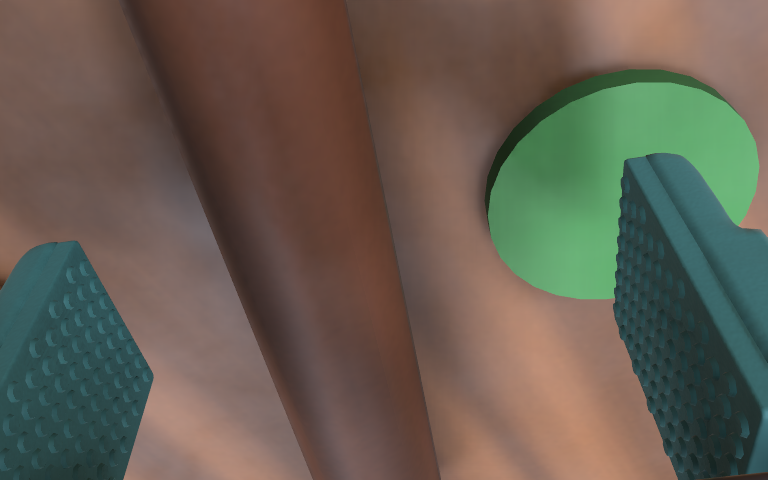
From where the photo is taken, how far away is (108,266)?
0.175m

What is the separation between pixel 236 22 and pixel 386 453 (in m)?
0.111

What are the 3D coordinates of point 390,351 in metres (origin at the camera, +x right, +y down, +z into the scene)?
(0.001, 0.025, 0.153)

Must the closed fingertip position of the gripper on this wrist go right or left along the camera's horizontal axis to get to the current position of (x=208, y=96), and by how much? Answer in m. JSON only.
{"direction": "left", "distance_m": 0.023}

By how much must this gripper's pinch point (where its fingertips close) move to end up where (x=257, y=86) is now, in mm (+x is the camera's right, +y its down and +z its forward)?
(-15, -31, -25)

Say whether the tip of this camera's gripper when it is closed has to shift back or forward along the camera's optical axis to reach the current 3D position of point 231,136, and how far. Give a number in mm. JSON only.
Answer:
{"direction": "back", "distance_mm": 19}

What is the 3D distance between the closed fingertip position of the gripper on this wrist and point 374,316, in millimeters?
15

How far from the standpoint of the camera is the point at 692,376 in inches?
3.70

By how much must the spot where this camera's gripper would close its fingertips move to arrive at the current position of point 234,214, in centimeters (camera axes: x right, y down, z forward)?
(-2.2, -1.2, -0.8)

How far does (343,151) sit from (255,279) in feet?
0.104

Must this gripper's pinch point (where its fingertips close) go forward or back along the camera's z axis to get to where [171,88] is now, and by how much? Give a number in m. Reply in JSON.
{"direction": "back", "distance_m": 0.021}

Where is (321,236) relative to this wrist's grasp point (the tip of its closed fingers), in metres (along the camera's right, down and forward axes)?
(-0.007, -0.008, -0.005)

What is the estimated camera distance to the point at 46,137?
0.496ft

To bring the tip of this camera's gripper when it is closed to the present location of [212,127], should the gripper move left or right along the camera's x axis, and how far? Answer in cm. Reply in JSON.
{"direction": "left", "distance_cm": 2.3}

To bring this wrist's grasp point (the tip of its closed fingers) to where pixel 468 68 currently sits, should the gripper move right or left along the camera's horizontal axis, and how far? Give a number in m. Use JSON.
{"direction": "right", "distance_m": 0.022}

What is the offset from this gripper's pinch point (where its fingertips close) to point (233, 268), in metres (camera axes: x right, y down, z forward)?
(-0.026, -0.002, 0.008)

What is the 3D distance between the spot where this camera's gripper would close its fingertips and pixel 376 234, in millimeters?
10

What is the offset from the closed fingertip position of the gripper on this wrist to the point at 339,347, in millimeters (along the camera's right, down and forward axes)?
(-5, 15, 13)

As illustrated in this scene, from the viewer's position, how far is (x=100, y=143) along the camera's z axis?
0.500 ft

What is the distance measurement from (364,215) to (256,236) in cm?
2.0
